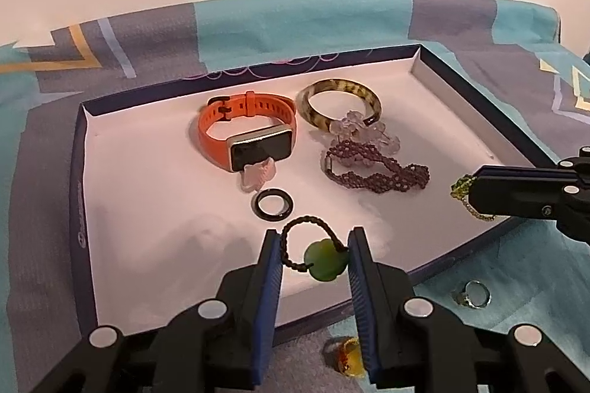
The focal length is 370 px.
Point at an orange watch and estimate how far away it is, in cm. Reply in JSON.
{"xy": [238, 151], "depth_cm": 21.4}
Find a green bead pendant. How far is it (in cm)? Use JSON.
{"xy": [327, 263], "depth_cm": 12.1}
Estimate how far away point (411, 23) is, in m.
0.420
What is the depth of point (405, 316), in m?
0.075
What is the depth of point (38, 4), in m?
0.247
